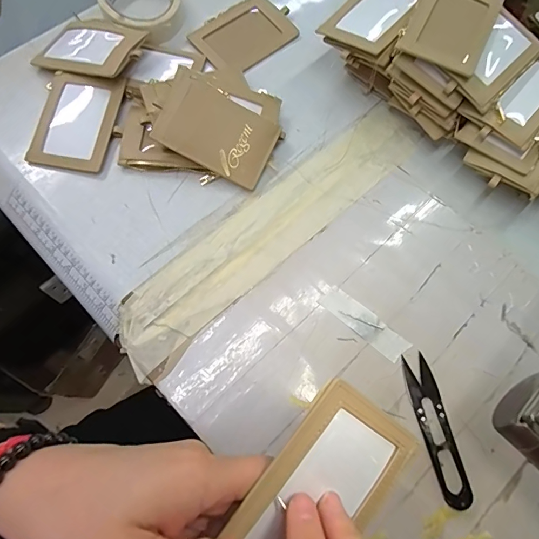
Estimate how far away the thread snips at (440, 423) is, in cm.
33.7
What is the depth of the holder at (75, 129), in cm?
40.3
